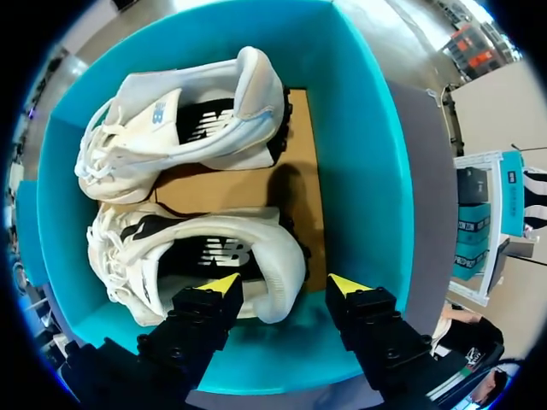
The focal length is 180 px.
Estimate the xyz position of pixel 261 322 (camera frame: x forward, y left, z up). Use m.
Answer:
(0.160, 0.025, -0.117)

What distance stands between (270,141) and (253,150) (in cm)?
2.0

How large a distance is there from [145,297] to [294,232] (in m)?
0.17

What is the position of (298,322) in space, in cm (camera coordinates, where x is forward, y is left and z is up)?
(15.7, -1.4, -11.4)

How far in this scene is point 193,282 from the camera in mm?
152

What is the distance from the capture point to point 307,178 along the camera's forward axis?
0.21 m

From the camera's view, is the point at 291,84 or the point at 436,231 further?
the point at 436,231

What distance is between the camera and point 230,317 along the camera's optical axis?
0.08m

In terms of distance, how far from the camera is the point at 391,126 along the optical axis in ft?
0.24

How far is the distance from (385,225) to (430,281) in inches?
11.79

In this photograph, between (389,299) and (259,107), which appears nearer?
(389,299)

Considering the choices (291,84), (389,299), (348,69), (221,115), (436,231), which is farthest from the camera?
(436,231)

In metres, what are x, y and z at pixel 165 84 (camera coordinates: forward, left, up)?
(0.100, 0.103, 0.108)

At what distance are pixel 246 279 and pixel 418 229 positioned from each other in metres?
0.27

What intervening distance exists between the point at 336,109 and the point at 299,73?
3.39 inches

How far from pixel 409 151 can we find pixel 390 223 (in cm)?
22.1

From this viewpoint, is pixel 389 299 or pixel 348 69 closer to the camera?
pixel 389 299

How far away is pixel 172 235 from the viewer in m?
0.10

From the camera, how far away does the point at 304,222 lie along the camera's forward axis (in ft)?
0.69

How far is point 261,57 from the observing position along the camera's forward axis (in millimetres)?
77

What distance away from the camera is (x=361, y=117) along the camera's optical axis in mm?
100

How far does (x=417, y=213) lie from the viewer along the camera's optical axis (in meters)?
0.23

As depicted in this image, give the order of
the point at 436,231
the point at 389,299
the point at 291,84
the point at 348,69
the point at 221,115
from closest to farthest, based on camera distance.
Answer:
the point at 389,299
the point at 348,69
the point at 221,115
the point at 291,84
the point at 436,231
